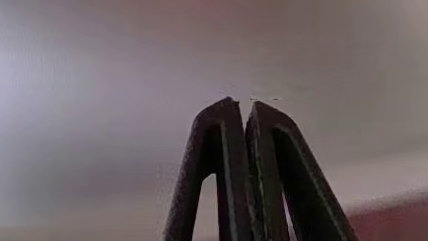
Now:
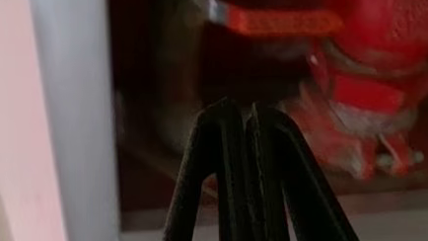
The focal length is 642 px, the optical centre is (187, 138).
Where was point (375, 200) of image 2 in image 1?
[168, 28]
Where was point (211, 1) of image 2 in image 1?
out of view
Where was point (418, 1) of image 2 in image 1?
out of view
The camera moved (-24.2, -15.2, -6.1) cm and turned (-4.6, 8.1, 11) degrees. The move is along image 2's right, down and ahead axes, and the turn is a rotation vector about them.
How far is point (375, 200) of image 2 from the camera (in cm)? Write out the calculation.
Match in image 1: (168, 28)
Lens distortion: small
Corrected for the turn = (168, 28) rotated by (4.6, -8.1, -11) degrees = (49, -13)
Parallax in x = 49 - 375 = -326 px
Pixels from centre = 49 - 187 = -138 px
Depth = (focal length * move right - pixels from centre * move ahead) / parallax = (642 * (-24.2) - (-138) * (-6.1)) / (-326) = (-15536.4 - 841.8) / (-326) = -16378.2 / (-326) = 50.2 cm
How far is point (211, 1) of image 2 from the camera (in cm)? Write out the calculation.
Match in image 1: out of view, so can't triangulate
Depth by eye ≈ 42.5 cm
